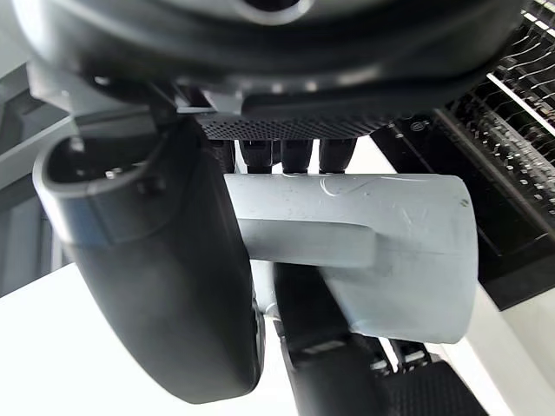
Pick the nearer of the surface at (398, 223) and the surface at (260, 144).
surface at (398, 223)
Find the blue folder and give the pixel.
No blue folder visible
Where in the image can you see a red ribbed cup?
Not visible
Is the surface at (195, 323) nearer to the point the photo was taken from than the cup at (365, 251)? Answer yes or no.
Yes
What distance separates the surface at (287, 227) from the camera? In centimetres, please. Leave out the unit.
8.7
